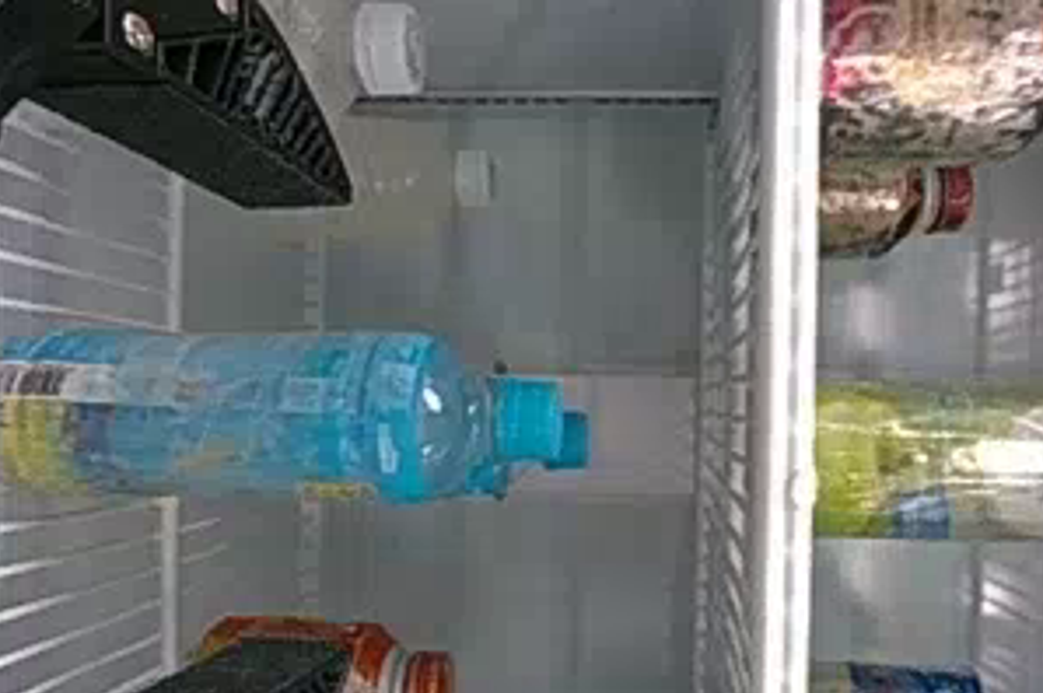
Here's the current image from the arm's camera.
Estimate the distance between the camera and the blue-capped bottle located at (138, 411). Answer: About 0.262m.
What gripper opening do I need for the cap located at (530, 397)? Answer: About 0.024m.
